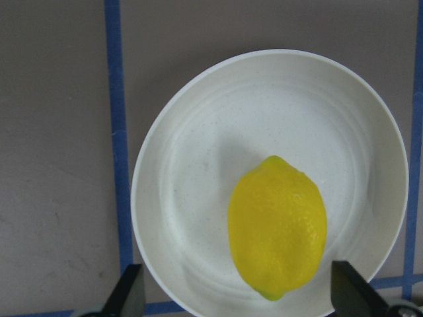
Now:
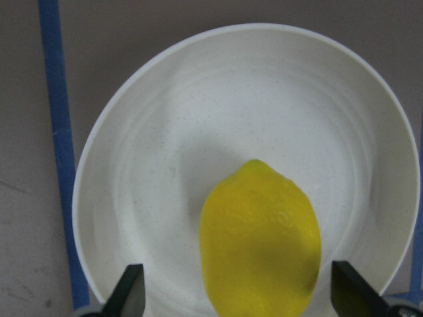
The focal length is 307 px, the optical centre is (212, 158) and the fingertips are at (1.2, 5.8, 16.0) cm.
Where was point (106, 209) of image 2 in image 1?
[153, 195]
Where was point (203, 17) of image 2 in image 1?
[234, 43]
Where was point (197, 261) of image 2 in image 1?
[223, 242]
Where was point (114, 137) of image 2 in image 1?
[162, 137]
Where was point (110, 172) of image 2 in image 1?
[157, 165]
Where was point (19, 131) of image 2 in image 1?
[86, 131]
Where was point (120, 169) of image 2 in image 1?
[165, 163]
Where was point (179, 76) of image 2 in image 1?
[214, 89]
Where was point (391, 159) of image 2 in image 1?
[385, 159]
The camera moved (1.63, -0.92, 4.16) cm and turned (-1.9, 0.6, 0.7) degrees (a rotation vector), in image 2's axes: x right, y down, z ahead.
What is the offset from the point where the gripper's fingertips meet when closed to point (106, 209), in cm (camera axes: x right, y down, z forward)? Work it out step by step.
Same point in image 1: (153, 195)
Lens distortion: small
With the camera's turn undone = (153, 195) rotated by (1.9, -0.6, -0.7) degrees = (150, 186)
Shift in x = 150 - 106 = 44 px
Pixels from centre = 150 - 212 = -62 px
Depth = (focal length × move right - pixels from centre × move ahead) / shift = (307 × 1.63 - (-62) × 4.16) / 44 = (500.41 - (-257.92)) / 44 = 758.33 / 44 = 17.2 cm
Right of the camera = (x - centre x) × depth / focal length = (106 - 212) × 17.2 / 307 = -5.9 cm
Down from the camera = (y - centre y) × depth / focal length = (209 - 158) × 17.2 / 307 = 2.9 cm
Offset = (right, down, depth) - fingertips = (-5.9, 2.9, 17.2) - (1.2, 5.8, 16.0) = (-7.1, -2.9, 1.2) cm
Between the fingers? no
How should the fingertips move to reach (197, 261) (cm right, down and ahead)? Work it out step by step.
Same point in image 1: (223, 242)
Lens distortion: small
With the camera's turn undone = (223, 242) rotated by (1.9, -0.6, -0.7) degrees = (221, 231)
Shift in y = 231 - 261 = -30 px
Pixels from centre = 231 - 158 = 73 px
Depth = (focal length × move down - pixels from centre × move ahead) / shift = (307 × (-0.92) - 73 × 4.16) / (-30) = (-282.44 - 303.68) / (-30) = -586.12 / (-30) = 19.5 cm
Right of the camera = (x - centre x) × depth / focal length = (197 - 212) × 19.5 / 307 = -1.0 cm
Down from the camera = (y - centre y) × depth / focal length = (261 - 158) × 19.5 / 307 = 6.5 cm
Offset = (right, down, depth) - fingertips = (-1.0, 6.5, 19.5) - (1.2, 5.8, 16.0) = (-2.2, 0.7, 3.5) cm
Between the fingers? no
